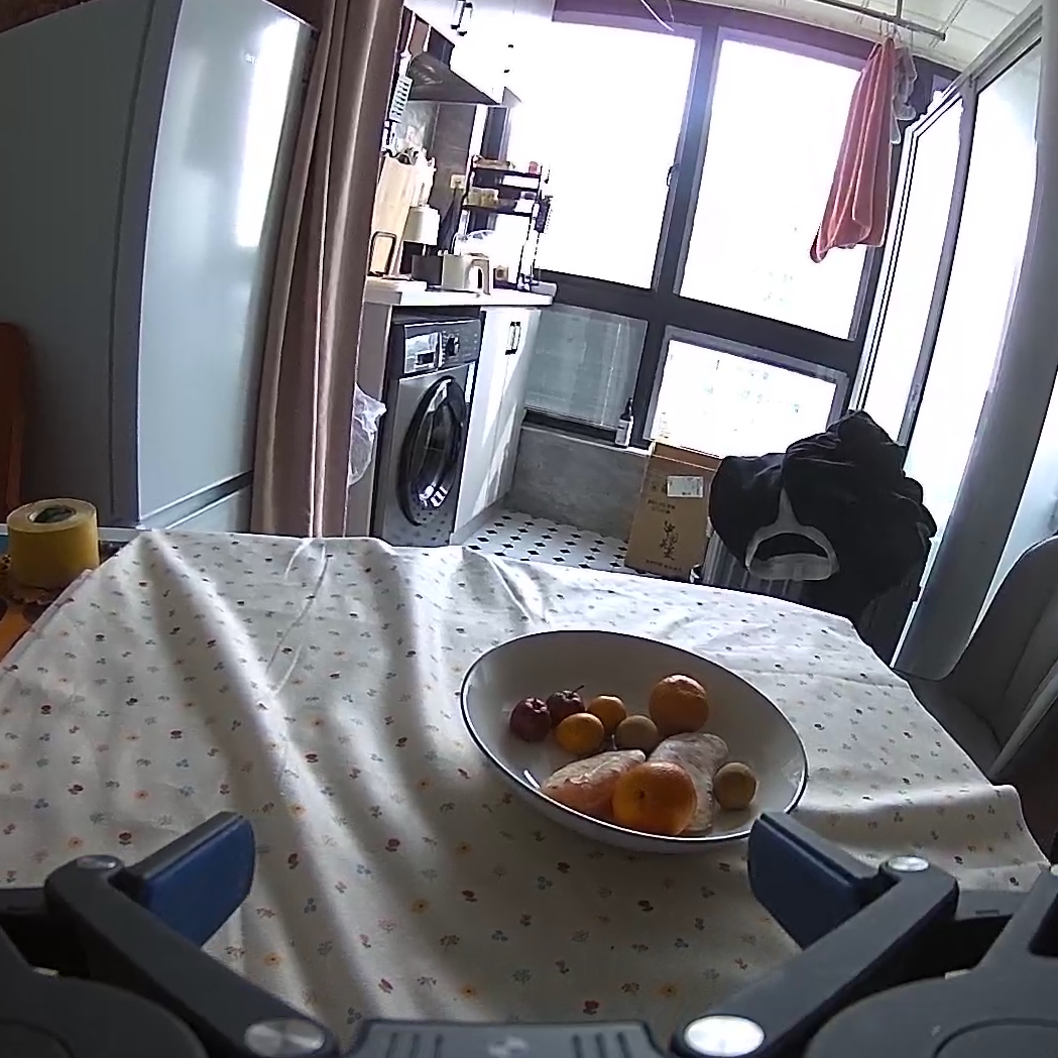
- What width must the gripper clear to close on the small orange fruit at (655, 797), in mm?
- ~43 mm.
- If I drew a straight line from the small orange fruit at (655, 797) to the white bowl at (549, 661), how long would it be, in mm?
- ~149 mm.
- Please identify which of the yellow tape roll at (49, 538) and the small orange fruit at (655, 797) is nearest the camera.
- The small orange fruit.
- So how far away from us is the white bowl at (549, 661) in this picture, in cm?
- ~48.7 cm.
